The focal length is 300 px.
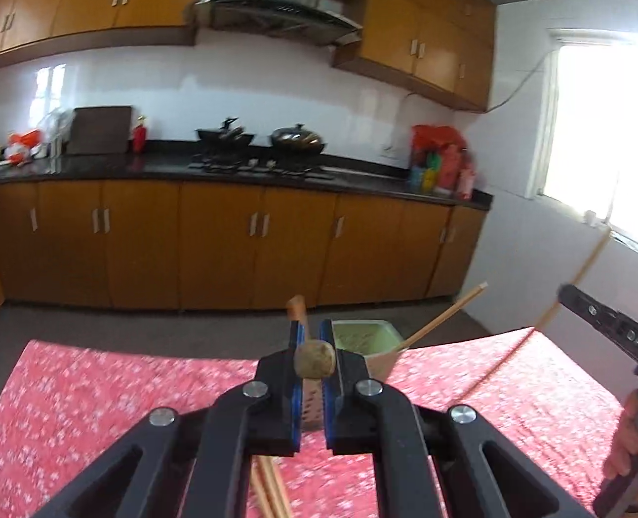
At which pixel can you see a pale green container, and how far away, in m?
[365, 336], 0.381 m

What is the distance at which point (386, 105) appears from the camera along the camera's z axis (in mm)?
1946

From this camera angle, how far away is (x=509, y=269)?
174.6 centimetres

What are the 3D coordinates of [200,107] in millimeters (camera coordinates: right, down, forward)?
(-707, -910, 1557)

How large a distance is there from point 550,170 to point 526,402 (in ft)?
5.866

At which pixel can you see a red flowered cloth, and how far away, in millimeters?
[115,403], 314 millimeters

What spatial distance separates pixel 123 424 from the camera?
290 millimetres

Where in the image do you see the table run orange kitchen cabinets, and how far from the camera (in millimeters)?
(214, 240), 1369 millimeters

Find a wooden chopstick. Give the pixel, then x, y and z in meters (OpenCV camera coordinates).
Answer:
(315, 358), at (-0.001, 0.030, 0.088)

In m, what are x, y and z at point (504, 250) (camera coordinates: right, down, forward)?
(1.261, -0.053, 1.791)

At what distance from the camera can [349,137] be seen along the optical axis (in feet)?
6.434

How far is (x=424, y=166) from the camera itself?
2086 millimetres

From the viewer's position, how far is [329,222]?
1542mm

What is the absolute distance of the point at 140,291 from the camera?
4.372 ft

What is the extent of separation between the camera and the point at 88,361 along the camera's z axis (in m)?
0.357

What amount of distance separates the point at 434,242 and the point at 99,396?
6.157 ft

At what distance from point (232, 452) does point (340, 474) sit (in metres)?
0.340

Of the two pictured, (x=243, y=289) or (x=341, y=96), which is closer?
(x=243, y=289)

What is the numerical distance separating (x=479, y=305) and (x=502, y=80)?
66.29 inches

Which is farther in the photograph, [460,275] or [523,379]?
[460,275]
